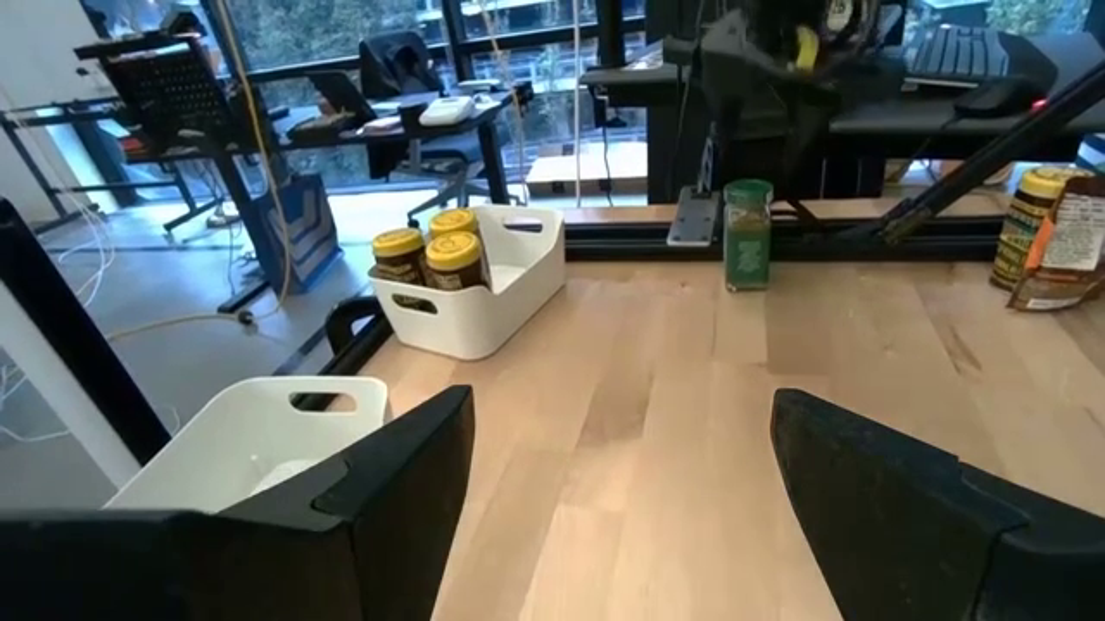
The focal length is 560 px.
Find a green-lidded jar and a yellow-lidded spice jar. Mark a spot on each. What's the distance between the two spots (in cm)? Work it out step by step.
Green-lidded jar: at (750, 192), depth ≈ 54.1 cm
Yellow-lidded spice jar: at (454, 250), depth ≈ 49.8 cm
Difference across the image ≈ 28.5 cm
Depth difference = 54.1 - 49.8 = 4.3 cm
Distance = sqrt(difference across the image^2 + depth difference^2) = sqrt(28.5^2 + 4.3^2) = 28.8 cm
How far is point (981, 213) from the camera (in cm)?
61.6
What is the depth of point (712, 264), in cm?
63.0
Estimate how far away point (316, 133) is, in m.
2.018
